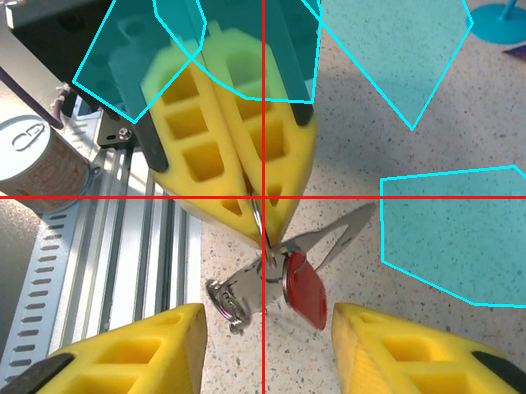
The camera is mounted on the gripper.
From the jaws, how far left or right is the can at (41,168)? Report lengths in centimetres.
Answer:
left 19.7 cm
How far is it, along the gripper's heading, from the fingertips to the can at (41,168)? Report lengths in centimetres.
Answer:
19.3 cm
